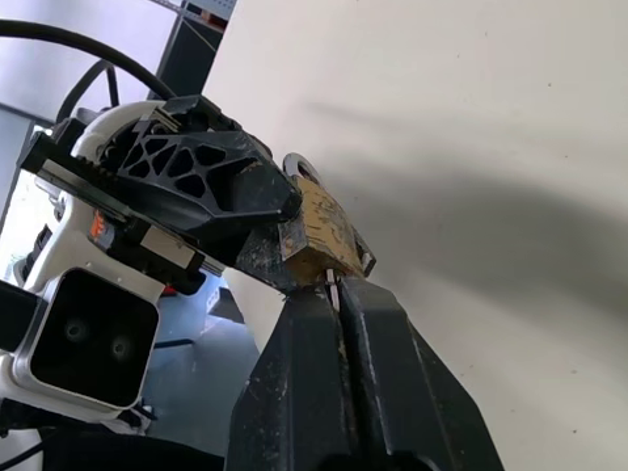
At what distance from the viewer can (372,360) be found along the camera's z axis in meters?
0.068

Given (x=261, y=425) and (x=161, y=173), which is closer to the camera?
(x=261, y=425)

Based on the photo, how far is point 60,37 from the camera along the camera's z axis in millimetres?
183

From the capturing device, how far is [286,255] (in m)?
0.102

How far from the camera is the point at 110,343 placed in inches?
6.74

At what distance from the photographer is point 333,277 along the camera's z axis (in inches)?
4.06

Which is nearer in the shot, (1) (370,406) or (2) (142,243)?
(1) (370,406)

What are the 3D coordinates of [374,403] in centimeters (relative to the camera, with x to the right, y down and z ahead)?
(0.7, 2.1, 6.4)

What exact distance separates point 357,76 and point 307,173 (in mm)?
187

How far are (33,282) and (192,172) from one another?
8.5 cm

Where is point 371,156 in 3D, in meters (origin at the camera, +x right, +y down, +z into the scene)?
(0.030, -0.041, 0.273)

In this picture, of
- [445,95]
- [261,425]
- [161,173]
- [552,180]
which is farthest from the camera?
[445,95]

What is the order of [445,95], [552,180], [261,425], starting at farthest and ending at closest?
[445,95], [552,180], [261,425]

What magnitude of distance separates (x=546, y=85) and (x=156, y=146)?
0.443 ft

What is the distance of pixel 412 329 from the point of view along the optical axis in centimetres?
7.4

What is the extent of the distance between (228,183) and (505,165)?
0.116 metres

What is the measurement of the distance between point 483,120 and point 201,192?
0.429 ft

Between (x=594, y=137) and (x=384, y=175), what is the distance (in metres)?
0.106

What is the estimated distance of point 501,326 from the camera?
0.576 feet

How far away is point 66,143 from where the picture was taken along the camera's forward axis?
16.9 cm

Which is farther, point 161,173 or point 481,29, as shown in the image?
point 481,29

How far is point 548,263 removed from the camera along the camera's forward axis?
16.5 cm

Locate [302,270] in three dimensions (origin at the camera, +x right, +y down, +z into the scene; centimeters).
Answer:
(-0.2, 0.7, 10.4)
